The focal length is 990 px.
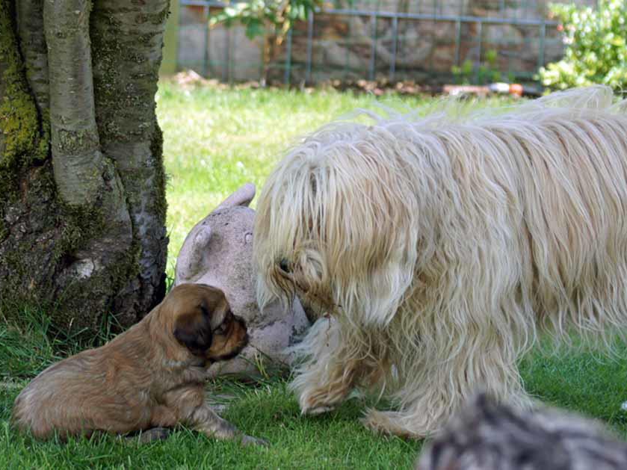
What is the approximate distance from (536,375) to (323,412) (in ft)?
4.38

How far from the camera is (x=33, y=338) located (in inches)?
182

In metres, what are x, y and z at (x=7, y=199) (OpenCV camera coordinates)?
(-1.42, -0.17, 4.58)

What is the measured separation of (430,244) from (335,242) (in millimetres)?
364

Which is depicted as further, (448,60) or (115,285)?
(448,60)

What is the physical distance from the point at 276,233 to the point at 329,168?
1.00 ft

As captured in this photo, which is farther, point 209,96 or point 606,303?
point 209,96

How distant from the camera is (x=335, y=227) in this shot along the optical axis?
3.50 m

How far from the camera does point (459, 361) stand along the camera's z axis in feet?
12.5

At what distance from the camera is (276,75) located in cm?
1300

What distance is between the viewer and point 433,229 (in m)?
3.63

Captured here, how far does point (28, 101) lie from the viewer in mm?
4596

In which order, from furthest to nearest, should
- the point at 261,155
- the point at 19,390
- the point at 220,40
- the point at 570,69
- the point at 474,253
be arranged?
1. the point at 220,40
2. the point at 570,69
3. the point at 261,155
4. the point at 19,390
5. the point at 474,253

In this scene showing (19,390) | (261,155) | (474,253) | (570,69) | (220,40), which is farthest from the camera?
(220,40)

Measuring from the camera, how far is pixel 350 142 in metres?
3.64

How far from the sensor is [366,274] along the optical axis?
357 cm

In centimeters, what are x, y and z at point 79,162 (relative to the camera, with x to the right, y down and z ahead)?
(-105, -33, 446)

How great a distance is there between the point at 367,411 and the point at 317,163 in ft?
3.86

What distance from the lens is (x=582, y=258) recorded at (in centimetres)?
372

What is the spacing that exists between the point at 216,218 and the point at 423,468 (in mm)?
3392

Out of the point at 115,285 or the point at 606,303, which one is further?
the point at 115,285

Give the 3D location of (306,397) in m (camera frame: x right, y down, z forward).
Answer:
(-0.03, 0.68, 4.19)

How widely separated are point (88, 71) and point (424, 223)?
173 centimetres
